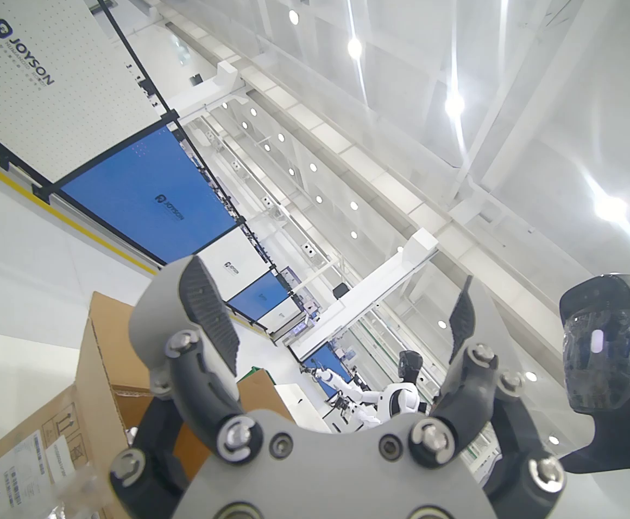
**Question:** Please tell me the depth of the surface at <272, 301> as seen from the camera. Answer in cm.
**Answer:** approx. 474.6 centimetres

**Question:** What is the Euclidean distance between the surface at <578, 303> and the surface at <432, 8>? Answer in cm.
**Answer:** approx. 518.2 centimetres

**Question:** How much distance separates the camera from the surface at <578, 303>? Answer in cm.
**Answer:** approx. 39.1 centimetres

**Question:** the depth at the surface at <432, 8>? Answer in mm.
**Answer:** approx. 3588 millimetres

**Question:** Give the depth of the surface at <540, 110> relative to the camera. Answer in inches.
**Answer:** approx. 126.5 inches

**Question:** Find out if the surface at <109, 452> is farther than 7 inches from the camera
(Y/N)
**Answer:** Y

